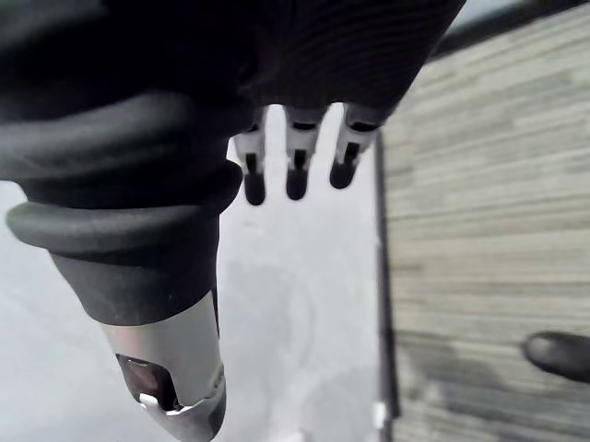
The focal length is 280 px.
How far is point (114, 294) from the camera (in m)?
0.061
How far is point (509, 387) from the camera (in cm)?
46.0
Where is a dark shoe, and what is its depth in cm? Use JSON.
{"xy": [558, 354], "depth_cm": 43.2}
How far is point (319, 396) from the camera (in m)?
0.390
